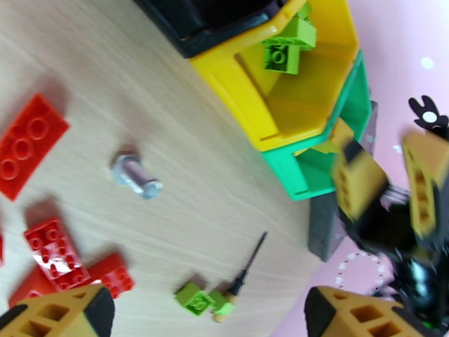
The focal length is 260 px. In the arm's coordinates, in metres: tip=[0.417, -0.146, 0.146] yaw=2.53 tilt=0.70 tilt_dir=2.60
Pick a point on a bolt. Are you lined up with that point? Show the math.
Bolt: pixel (130, 173)
Where the gripper would land, going straight down: (96, 182)
Gap right in the image ≈ 0.021 m
Gap up in the image ≈ 0.011 m
Image right, in the arm's axes = (cos(yaw), sin(yaw)) = (cos(2.53), sin(2.53)) = (-0.819, 0.574)
Image up, in the arm's axes = (-sin(yaw), cos(yaw)) = (-0.574, -0.819)
Move = gap right × image right + gap up × image up = 0.021 × (-0.819, 0.574) + 0.011 × (-0.574, -0.819) = (-0.024, 0.003) m
Goal = tip + move = (0.417, -0.146) + (-0.024, 0.003) = (0.393, -0.143) m
Distance to move = √((-0.024)² + 0.003²) = 0.024 m
Lined up (within 0.02 m)? 0.024 ≥ 0.02, so no
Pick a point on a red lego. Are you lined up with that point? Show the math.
Red lego: pixel (38, 127)
Where the gripper would land, going straight down: (96, 182)
Gap right in the image ≈ -0.037 m
Gap up in the image ≈ 0.056 m
Image right, in the arm's axes = (cos(yaw), sin(yaw)) = (cos(2.53), sin(2.53)) = (-0.819, 0.574)
Image up, in the arm's axes = (-sin(yaw), cos(yaw)) = (-0.574, -0.819)
Move = gap right × image right + gap up × image up = -0.037 × (-0.819, 0.574) + 0.056 × (-0.574, -0.819) = (-0.002, -0.067) m
Goal = tip + move = (0.417, -0.146) + (-0.002, -0.067) = (0.415, -0.213) m
Distance to move = √((-0.002)² + (-0.067)²) = 0.067 m
Lined up (within 0.02 m)? 0.067 ≥ 0.02, so no
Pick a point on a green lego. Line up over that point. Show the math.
Green lego: pixel (194, 299)
Where the gripper would land, going straight down: (96, 182)
Gap right in the image ≈ 0.076 m
Gap up in the image ≈ -0.176 m
Image right, in the arm's axes = (cos(yaw), sin(yaw)) = (cos(2.53), sin(2.53)) = (-0.819, 0.574)
Image up, in the arm's axes = (-sin(yaw), cos(yaw)) = (-0.574, -0.819)
Move = gap right × image right + gap up × image up = 0.076 × (-0.819, 0.574) + (-0.176) × (-0.574, -0.819) = (0.039, 0.188) m
Goal = tip + move = (0.417, -0.146) + (0.039, 0.188) = (0.456, 0.042) m
Distance to move = √(0.039² + 0.188²) = 0.192 m
Lined up to begin with (within 0.02 m)? 0.192 ≥ 0.02, so no
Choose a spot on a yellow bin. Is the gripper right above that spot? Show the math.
Yellow bin: pixel (280, 108)
Where the gripper would land, going straight down: (96, 182)
Gap right in the image ≈ 0.180 m
Gap up in the image ≈ 0.041 m
Image right, in the arm's axes = (cos(yaw), sin(yaw)) = (cos(2.53), sin(2.53)) = (-0.819, 0.574)
Image up, in the arm's axes = (-sin(yaw), cos(yaw)) = (-0.574, -0.819)
Move = gap right × image right + gap up × image up = 0.180 × (-0.819, 0.574) + 0.041 × (-0.574, -0.819) = (-0.171, 0.070) m
Goal = tip + move = (0.417, -0.146) + (-0.171, 0.070) = (0.246, -0.076) m
Distance to move = √((-0.171)² + 0.070²) = 0.185 m
Lined up (within 0.02 m)? 0.185 ≥ 0.02, so no
